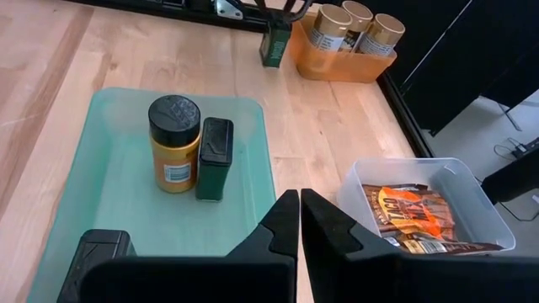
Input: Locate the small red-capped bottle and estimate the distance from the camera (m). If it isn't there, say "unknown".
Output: unknown
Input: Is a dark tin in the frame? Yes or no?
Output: Yes
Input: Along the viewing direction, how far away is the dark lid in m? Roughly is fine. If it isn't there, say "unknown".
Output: About 0.24 m
